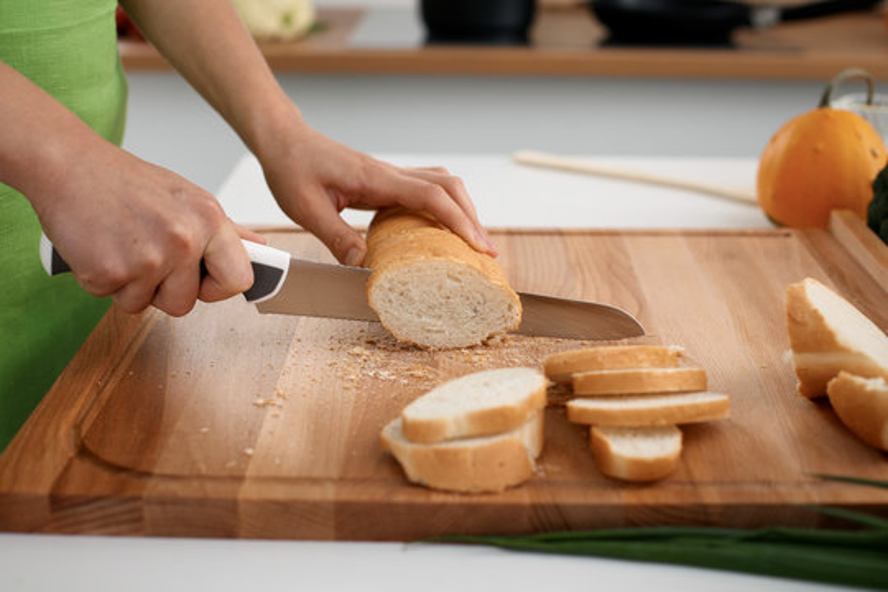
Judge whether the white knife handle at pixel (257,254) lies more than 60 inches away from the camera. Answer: Nope.
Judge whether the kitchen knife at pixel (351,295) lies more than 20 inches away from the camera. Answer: Yep.
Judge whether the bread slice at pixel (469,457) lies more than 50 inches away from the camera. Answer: Nope.
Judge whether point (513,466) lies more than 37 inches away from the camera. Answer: Nope.
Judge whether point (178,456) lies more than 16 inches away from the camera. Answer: Yep.
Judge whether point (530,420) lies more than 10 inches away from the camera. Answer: Yep.
